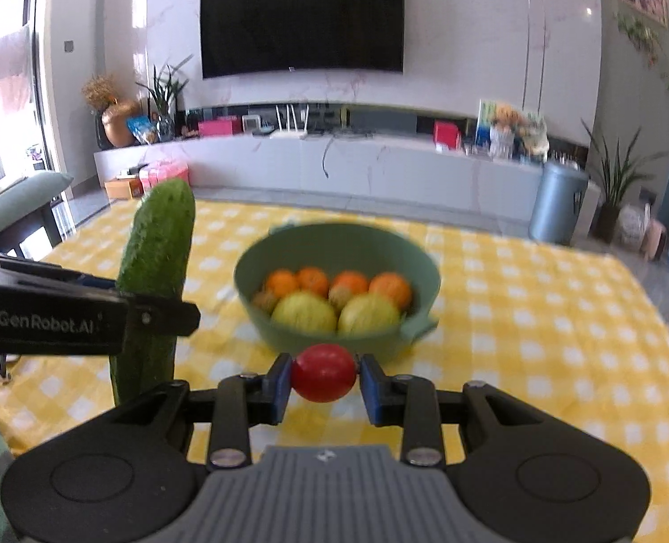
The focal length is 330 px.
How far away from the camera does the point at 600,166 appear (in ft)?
4.78

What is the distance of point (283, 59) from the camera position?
1587 mm

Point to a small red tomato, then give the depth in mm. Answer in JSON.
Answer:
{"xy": [323, 372], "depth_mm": 127}

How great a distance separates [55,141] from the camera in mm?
1756

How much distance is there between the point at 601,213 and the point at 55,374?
225.6 cm

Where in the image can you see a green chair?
[16, 205]

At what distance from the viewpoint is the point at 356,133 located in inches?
69.45

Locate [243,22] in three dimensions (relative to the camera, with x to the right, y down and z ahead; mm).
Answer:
(-510, -1441, 1482)

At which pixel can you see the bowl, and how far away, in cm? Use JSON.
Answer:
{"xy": [248, 279], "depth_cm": 32.3}

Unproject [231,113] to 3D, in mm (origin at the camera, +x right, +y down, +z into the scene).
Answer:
(-660, -1030, 1929)

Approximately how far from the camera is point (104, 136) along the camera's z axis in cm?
196.9

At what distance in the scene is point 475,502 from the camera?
0.138 ft

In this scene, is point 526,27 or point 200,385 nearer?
point 200,385

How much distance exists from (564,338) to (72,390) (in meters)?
0.57

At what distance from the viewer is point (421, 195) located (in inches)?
65.95

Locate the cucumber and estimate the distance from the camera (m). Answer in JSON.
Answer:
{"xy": [156, 267], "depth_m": 0.148}

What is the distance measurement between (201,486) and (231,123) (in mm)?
2124

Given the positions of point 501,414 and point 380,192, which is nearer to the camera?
point 501,414

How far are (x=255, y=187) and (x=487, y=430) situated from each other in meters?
1.94

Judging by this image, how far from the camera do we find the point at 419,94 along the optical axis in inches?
63.80

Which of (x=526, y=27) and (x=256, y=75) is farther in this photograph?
(x=256, y=75)
